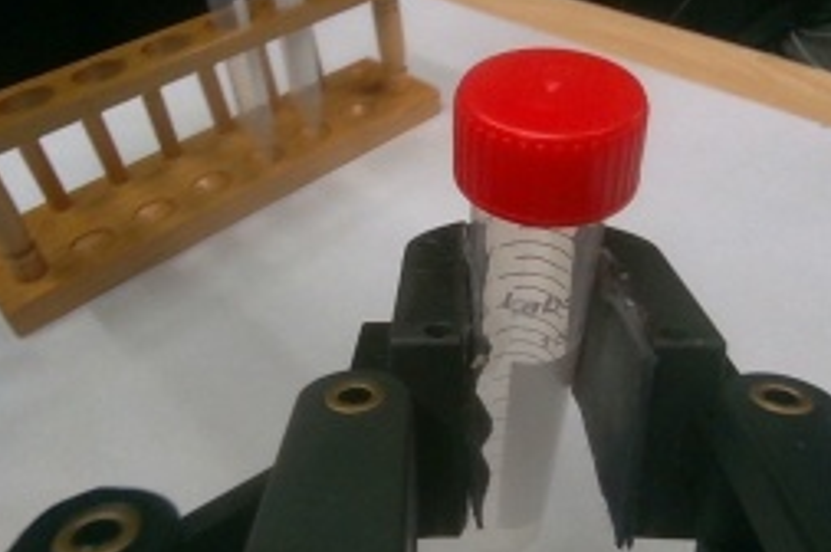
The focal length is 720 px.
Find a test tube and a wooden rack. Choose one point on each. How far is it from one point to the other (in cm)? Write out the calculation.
Test tube: pixel (550, 110), depth ≈ 6.1 cm
Wooden rack: pixel (54, 254), depth ≈ 31.3 cm
Difference in the image plane ≈ 18.5 cm
Depth difference = 31.3 − 6.1 = 25.2 cm
Total distance = √(difference in the image plane² + depth difference²) = √(18.5² + 25.2²) = 31.3 cm
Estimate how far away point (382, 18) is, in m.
0.372
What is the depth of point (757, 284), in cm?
28.6
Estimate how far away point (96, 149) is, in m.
0.339
